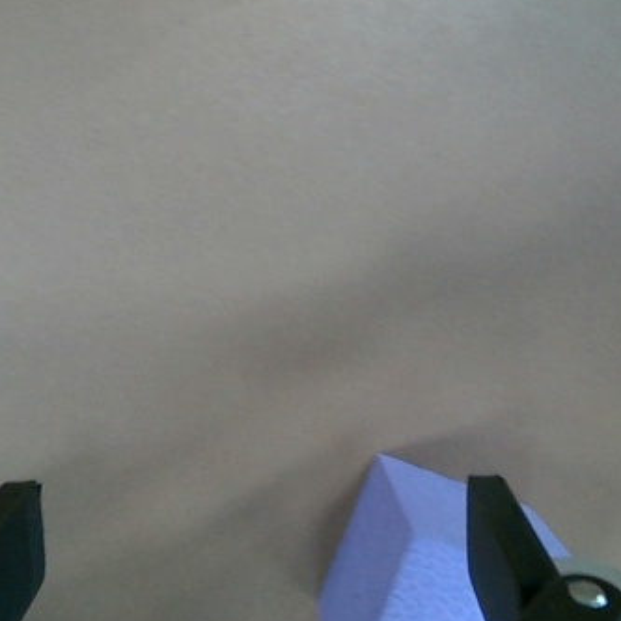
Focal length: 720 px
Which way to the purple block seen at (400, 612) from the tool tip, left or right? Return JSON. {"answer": "right"}
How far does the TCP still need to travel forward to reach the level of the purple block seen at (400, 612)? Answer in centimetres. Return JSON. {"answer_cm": 3.3}
